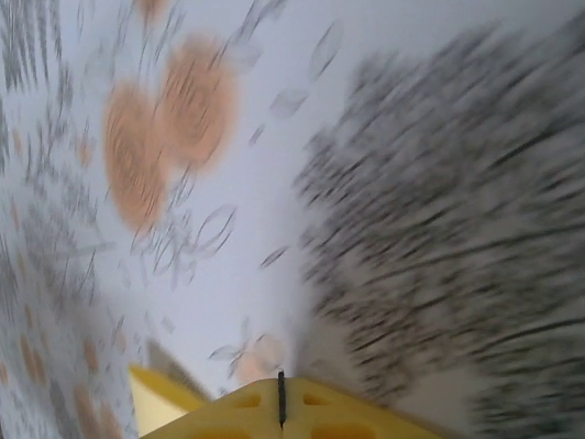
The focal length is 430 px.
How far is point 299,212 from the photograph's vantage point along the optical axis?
0.280 feet

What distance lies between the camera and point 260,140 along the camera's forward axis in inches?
3.58

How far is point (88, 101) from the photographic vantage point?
0.513ft

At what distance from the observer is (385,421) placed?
7.0 cm

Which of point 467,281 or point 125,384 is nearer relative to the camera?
point 467,281

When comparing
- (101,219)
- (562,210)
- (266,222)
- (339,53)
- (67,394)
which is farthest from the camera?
(67,394)

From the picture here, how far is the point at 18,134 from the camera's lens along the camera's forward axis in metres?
0.240

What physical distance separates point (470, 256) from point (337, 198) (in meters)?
0.025

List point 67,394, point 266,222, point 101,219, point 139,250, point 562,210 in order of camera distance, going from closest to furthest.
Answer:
point 562,210 < point 266,222 < point 139,250 < point 101,219 < point 67,394

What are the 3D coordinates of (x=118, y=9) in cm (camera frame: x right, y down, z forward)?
(-5.2, -6.3, 12.8)

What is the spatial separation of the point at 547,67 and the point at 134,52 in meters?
0.109

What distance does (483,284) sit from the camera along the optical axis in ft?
0.200

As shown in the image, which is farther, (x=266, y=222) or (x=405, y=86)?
(x=266, y=222)

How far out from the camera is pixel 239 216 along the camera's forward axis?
0.100 metres

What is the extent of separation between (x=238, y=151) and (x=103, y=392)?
0.164m

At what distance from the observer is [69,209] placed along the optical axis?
0.631ft

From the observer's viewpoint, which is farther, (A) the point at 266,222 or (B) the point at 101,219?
(B) the point at 101,219

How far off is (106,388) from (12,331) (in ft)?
0.799

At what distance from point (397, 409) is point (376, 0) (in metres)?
0.068

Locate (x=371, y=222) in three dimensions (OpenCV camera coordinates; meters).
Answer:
(0.013, 0.001, 0.073)

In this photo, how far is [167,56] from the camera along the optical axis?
0.367ft

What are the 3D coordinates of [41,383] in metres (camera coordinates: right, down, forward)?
(-0.191, 0.125, 0.313)
